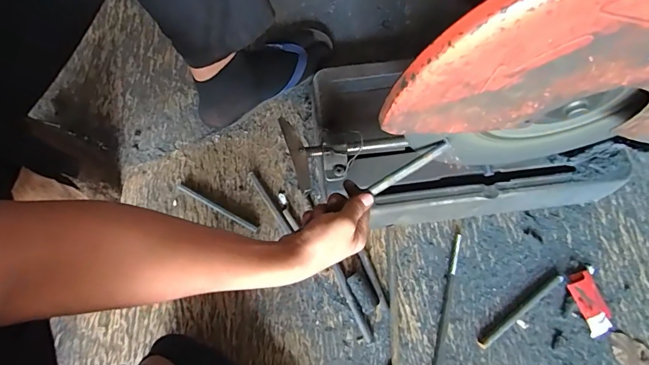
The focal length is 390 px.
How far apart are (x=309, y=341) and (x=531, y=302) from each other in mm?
331

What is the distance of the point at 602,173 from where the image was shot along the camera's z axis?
569 millimetres

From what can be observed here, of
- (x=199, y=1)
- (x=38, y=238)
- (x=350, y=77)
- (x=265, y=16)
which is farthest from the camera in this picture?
(x=350, y=77)

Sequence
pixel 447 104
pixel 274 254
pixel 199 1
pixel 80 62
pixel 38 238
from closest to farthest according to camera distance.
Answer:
1. pixel 38 238
2. pixel 447 104
3. pixel 274 254
4. pixel 199 1
5. pixel 80 62

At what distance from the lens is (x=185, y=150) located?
676 mm

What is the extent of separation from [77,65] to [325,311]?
0.643 metres

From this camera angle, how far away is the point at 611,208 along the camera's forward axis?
622 mm

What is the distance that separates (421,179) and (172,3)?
15.58 inches

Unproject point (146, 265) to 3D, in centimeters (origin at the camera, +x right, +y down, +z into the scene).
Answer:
(-13.6, 6.3, 30.0)

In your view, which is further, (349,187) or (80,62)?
(80,62)

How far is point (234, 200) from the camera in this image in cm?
64.4

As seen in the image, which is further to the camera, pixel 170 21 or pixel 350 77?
pixel 350 77

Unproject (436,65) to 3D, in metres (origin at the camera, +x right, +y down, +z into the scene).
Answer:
(0.080, -0.084, 0.282)

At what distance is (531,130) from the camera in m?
0.440

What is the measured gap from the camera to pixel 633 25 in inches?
10.04

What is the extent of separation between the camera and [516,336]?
1.845 feet

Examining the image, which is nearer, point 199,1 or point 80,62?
point 199,1

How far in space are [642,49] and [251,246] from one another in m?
0.343

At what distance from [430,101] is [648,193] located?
1.773 ft

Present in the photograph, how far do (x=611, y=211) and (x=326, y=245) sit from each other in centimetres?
50.6

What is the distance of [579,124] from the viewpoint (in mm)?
437

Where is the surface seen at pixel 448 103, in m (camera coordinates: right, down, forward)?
(0.101, -0.064, 0.319)

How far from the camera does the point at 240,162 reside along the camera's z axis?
665 millimetres
